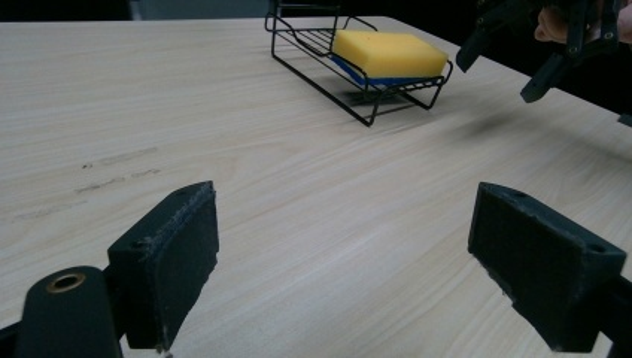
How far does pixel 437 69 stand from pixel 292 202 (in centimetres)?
24.9

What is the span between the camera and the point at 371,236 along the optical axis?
225 mm

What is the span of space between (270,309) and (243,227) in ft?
0.195

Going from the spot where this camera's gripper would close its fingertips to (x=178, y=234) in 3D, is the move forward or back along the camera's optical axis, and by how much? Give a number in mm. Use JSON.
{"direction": "back", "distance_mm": 40}

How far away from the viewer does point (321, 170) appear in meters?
0.271

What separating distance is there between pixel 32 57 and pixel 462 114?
0.485m

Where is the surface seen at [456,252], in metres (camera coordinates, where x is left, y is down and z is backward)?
(-0.099, 0.051, -0.226)

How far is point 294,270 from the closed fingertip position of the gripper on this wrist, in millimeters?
96

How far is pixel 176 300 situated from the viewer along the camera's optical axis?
0.240ft

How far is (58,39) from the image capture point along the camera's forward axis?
37.4cm

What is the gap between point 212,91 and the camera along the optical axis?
0.341m

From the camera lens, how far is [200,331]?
0.521 feet

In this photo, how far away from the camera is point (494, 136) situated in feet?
1.220

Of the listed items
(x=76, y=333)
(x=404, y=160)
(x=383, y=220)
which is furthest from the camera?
(x=404, y=160)

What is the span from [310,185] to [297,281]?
8.5 centimetres

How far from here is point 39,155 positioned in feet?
0.753

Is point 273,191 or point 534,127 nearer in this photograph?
point 273,191

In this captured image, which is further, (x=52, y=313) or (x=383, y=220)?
(x=383, y=220)

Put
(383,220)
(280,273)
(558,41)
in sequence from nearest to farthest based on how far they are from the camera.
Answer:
1. (280,273)
2. (383,220)
3. (558,41)

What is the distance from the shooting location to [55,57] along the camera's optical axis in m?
0.341

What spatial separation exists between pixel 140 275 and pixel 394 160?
0.863 ft

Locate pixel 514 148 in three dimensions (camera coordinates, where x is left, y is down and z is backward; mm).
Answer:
(-222, -35, -360)

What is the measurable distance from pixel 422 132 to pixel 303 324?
0.253m

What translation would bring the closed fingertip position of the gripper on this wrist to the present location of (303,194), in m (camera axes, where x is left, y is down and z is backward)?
(0.019, 0.004, -0.132)

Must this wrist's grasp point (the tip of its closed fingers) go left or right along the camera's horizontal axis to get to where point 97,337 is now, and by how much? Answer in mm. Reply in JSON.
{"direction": "left", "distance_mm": 42}

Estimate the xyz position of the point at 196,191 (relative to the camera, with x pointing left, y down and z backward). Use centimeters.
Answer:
(3.3, 0.3, -8.8)

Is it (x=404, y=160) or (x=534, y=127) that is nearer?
(x=404, y=160)
